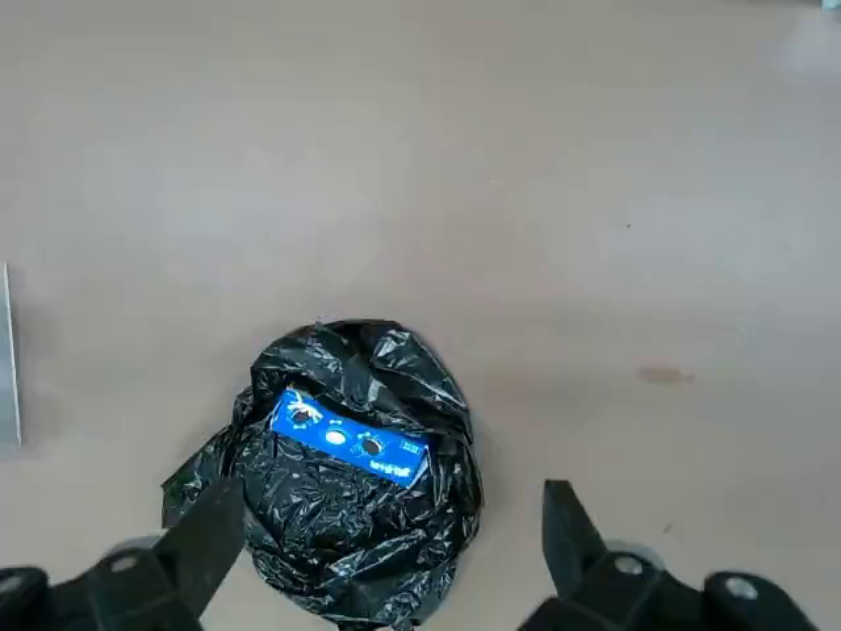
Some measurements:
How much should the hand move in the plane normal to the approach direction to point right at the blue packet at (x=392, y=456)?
You'd move 3cm left and 16cm down.
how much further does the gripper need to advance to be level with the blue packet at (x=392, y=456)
41cm along the approach axis.
